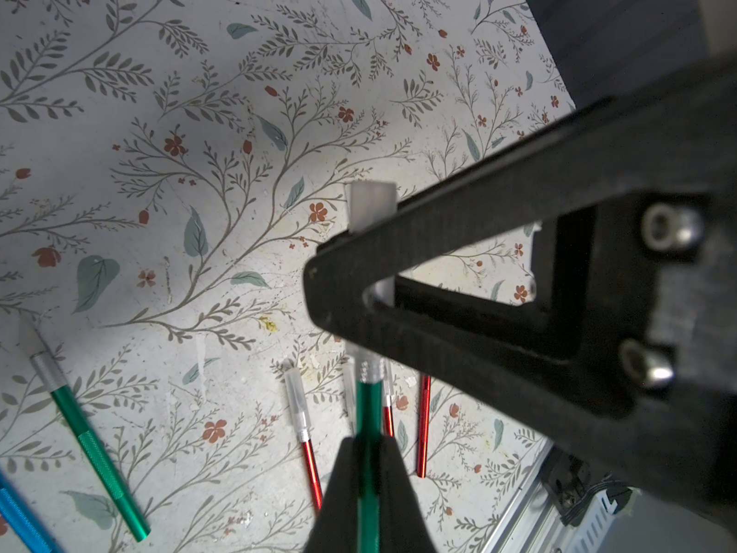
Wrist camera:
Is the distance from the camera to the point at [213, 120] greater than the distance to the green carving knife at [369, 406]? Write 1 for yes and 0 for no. 1
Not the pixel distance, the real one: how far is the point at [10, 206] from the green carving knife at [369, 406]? 0.231 m
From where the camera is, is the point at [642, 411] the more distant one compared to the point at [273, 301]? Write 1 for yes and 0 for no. 0
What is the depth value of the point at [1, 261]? 0.167 m
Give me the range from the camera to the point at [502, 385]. 0.061 m
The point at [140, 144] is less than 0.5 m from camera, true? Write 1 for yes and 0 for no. 1
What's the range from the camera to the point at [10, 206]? 0.171 m
